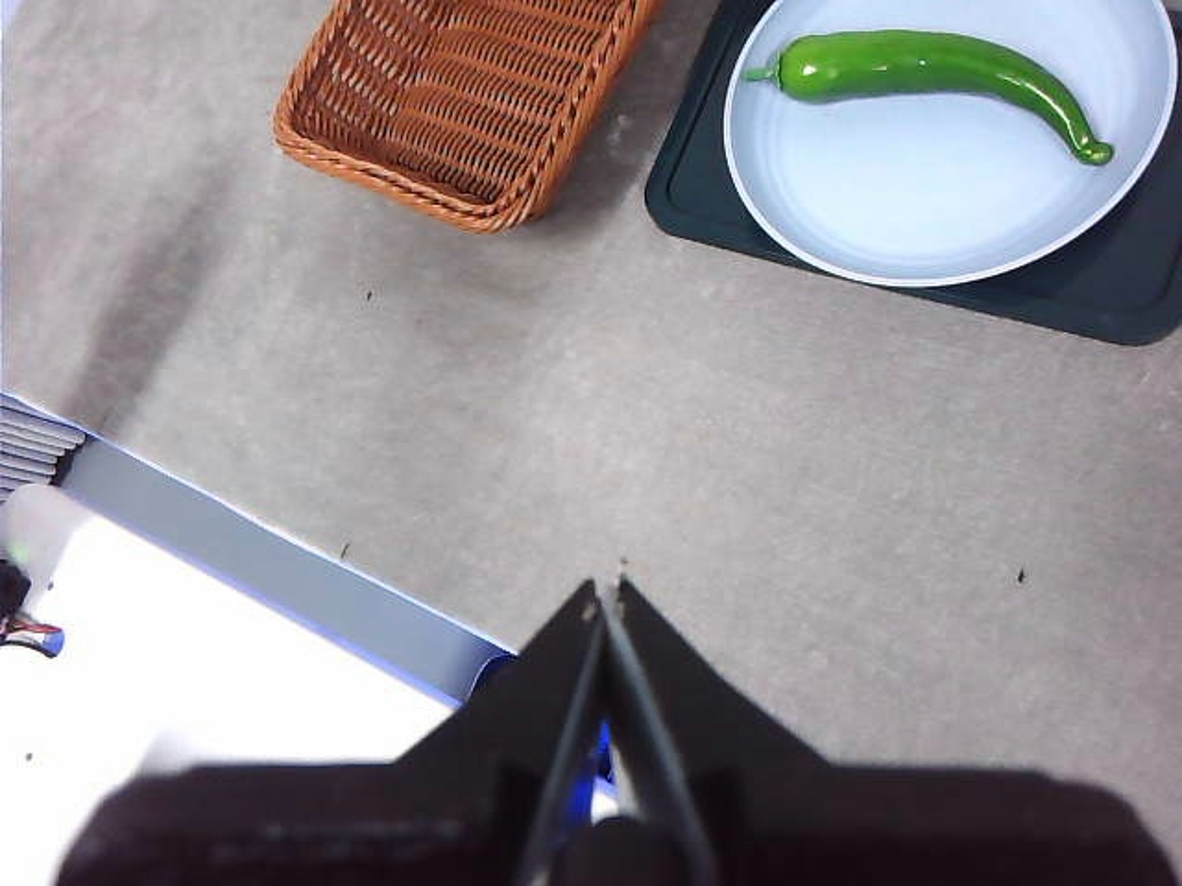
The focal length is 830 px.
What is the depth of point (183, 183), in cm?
59.7
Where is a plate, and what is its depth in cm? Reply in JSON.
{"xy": [892, 189], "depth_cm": 41.7}
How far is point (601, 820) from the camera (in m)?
0.073
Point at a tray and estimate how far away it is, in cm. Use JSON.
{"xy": [1110, 287], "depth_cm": 37.3}
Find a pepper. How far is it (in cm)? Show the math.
Location: (839, 65)
Endpoints: (787, 46), (1083, 112)
Size in the image = √((1083 − 787)² + (112 − 46)²) = 303 px
Actual size ≈ 14.0 cm
Depth = focal length × actual size / size in the image = 830 × 14.0 / 303 = 38.3 cm
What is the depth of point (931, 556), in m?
0.374
